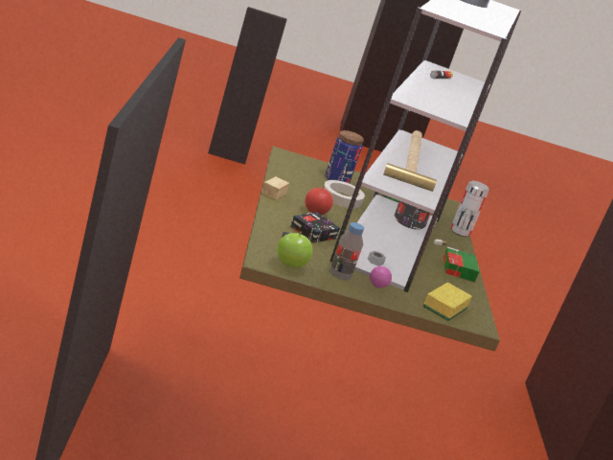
### From where this photo was taken, how far away is the jar at column 344, row 156?
1: 2.3 m
2: 4.8 m
1

### What distance is the box at column 315, row 227 from the camera at?
1: 1.0 m
2: 2.0 m
2

### distance from camera to the can at column 469, row 208?
1: 4.2 m
2: 2.2 m
3: 1.2 m
2

### I want to know how far the surface at column 500, row 156 is from the camera.
1: 19.8 m
2: 10.8 m
3: 5.8 m
4: 3.2 m
3

### Next, the distance between the box at column 315, row 227 and the can at column 469, row 208.
1: 0.5 m
2: 1.6 m
3: 0.8 m
4: 0.2 m
1

### is the surface at column 327, row 156 more distant from the lens than the surface at column 342, row 199
1: Yes
2: No
1

### The jar at column 344, row 156 to the surface at column 327, row 156, how far?
1: 0.6 m
2: 2.6 m
3: 1.2 m
4: 0.3 m
2

### How far away from the viewer does the surface at column 330, row 234 sit?
1: 3.9 m
2: 2.0 m
3: 7.7 m
2

